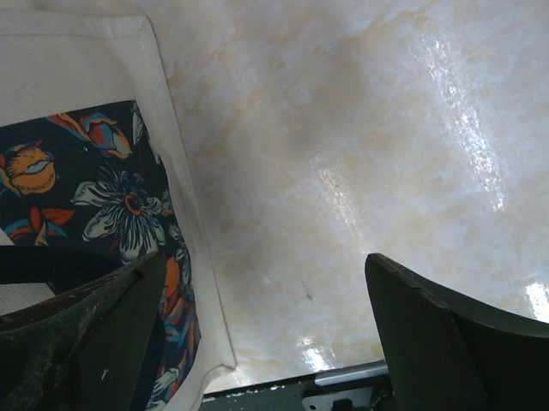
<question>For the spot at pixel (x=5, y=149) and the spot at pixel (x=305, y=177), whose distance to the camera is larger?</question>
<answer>the spot at pixel (x=305, y=177)</answer>
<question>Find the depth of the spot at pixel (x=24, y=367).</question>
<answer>approx. 6.3 cm</answer>
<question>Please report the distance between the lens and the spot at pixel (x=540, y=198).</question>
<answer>approx. 22.3 cm</answer>
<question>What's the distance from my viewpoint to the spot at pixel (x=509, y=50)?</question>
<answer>approx. 19.7 cm</answer>
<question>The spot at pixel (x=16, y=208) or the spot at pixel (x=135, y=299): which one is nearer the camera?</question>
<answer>the spot at pixel (x=135, y=299)</answer>
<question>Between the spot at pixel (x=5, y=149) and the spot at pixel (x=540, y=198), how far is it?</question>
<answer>approx. 31.1 cm</answer>
